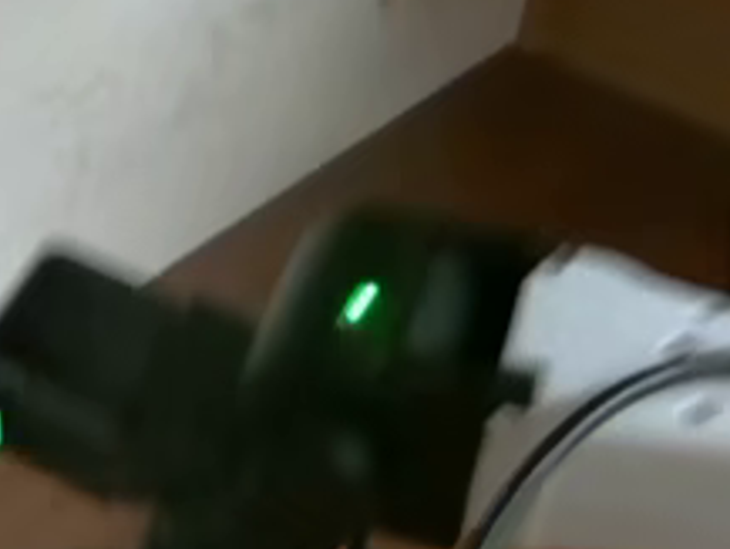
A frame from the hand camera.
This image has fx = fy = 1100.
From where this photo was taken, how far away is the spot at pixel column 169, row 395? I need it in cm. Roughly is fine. 31
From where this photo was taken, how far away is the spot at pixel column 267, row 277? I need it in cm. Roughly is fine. 86
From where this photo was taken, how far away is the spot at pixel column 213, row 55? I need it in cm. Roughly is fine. 77
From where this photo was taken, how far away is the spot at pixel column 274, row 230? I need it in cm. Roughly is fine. 90
